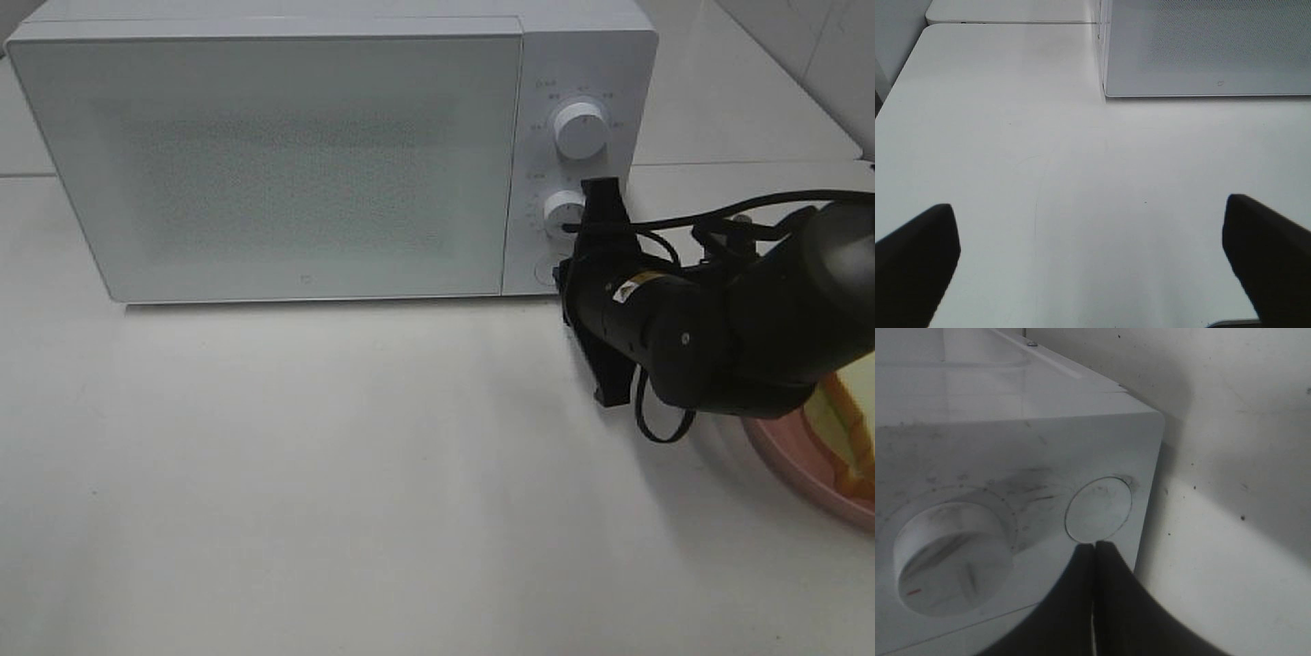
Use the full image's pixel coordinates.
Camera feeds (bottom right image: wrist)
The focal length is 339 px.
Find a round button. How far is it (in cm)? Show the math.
Position in the image: (1098, 508)
Edges: (1068, 535), (1128, 485)
Span in pixels = √((1128 - 1068)² + (535 - 485)²) = 78 px
True span ≈ 3.6 cm
Distance from the camera = focal length · true span / span in pixels = 339 · 3.6 / 78 = 15.6 cm
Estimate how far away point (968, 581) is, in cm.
12.0
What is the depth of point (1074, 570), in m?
0.094
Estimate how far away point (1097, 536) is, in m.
0.165
